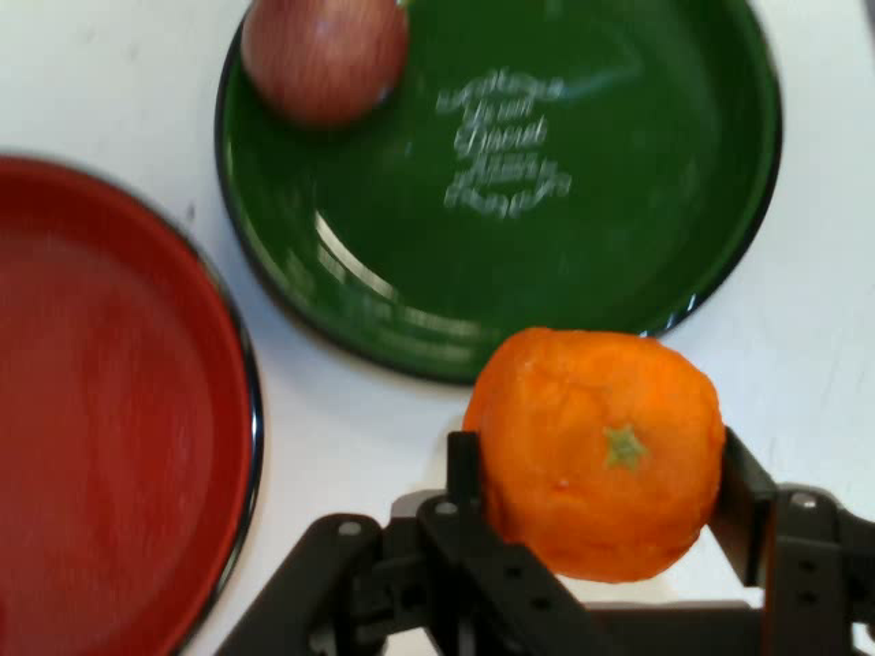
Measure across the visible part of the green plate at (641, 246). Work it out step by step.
Real size ≈ 21.5 cm
Edges: (223, 192), (771, 192)
Size in pixels = 771 - 223 = 548 px
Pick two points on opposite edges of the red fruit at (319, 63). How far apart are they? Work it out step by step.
Real size ≈ 6.4 cm
Edges: (242, 63), (404, 63)
Size in pixels = 404 - 242 = 162 px
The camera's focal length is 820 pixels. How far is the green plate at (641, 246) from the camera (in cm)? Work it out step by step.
Depth = focal length · real size / size in pixels = 820 · 21.5 / 548 = 32.2 cm
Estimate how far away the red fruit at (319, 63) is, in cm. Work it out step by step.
Depth = focal length · real size / size in pixels = 820 · 6.4 / 162 = 32.4 cm
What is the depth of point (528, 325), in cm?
34.3
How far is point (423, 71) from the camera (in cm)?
36.9
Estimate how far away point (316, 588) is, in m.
0.115
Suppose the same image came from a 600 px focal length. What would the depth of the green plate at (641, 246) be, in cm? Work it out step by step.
Depth = focal length · real size / size in pixels = 600 · 21.5 / 548 = 23.5 cm
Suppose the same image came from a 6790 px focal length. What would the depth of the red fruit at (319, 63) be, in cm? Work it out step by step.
Depth = focal length · real size / size in pixels = 6790 · 6.4 / 162 = 268.2 cm
